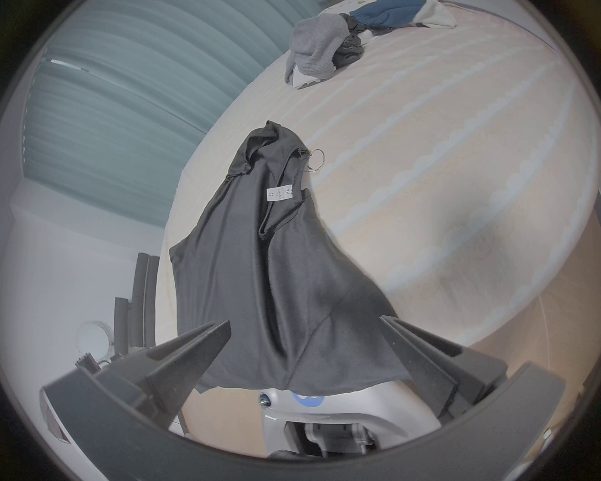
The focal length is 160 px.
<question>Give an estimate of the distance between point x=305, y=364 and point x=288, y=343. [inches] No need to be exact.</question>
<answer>1</answer>
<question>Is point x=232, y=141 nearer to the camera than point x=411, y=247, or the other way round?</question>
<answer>point x=411, y=247</answer>
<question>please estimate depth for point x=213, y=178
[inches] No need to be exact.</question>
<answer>19</answer>
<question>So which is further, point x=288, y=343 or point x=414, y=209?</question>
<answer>point x=288, y=343</answer>
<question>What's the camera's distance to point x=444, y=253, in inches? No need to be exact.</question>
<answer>4</answer>
